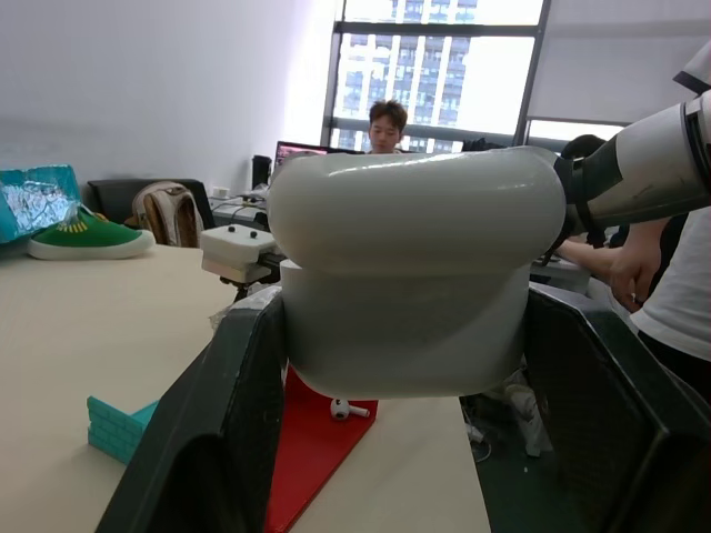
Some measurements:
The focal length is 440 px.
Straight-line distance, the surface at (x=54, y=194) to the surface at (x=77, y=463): 67.9 centimeters.
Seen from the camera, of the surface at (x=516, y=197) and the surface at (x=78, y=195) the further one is the surface at (x=78, y=195).
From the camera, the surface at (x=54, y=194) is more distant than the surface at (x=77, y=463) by 51.1 centimeters.
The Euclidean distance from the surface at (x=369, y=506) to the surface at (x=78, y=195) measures 83.6 centimeters.
